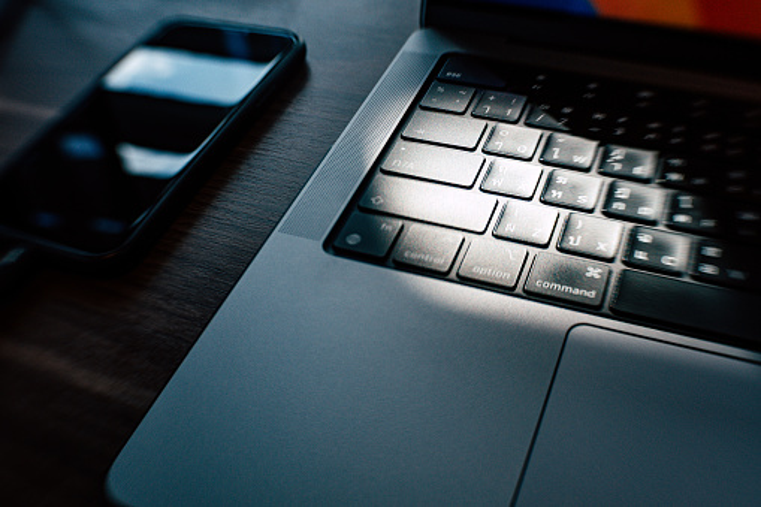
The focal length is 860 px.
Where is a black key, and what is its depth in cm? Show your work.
Position in the image: (429, 202)
Edges: (365, 192), (492, 213)
Span in pixels = √((492 - 365)² + (213 - 192)²) = 129 px
Actual span ≈ 3.8 cm
Depth = focal length · actual span / span in pixels = 860 · 3.8 / 129 = 25.3 cm
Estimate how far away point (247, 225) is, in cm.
26.7
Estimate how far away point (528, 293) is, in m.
0.233
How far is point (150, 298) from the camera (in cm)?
24.7
